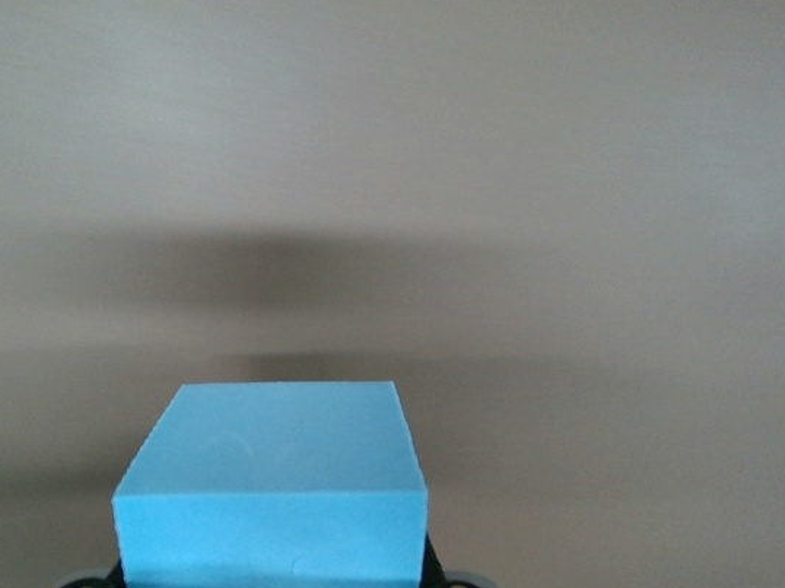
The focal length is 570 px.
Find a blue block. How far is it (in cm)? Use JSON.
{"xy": [270, 502], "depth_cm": 10.8}
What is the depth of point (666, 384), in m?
0.263
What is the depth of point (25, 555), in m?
0.237
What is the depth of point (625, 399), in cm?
26.2
